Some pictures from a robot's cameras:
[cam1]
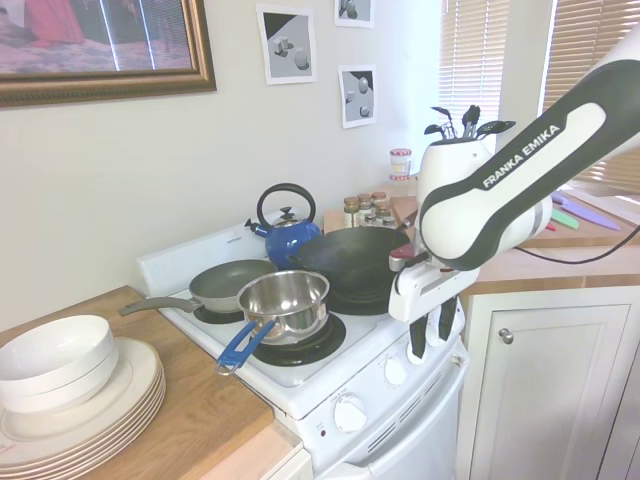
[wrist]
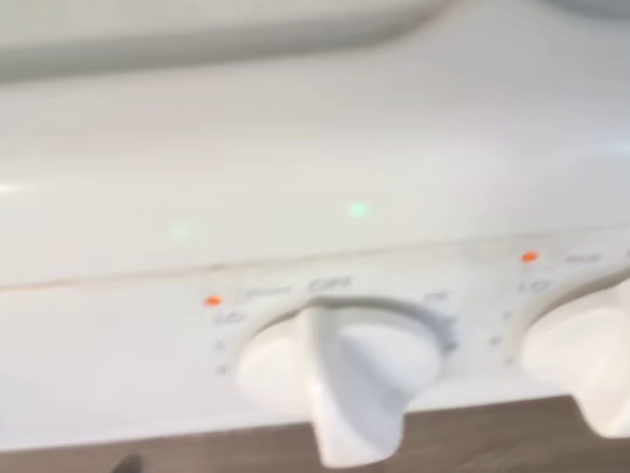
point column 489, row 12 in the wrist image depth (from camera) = 16.3 cm
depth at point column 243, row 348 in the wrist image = 20.8 cm
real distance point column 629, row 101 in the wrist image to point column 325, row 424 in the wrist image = 9.3 cm
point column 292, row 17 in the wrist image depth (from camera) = 17.4 cm
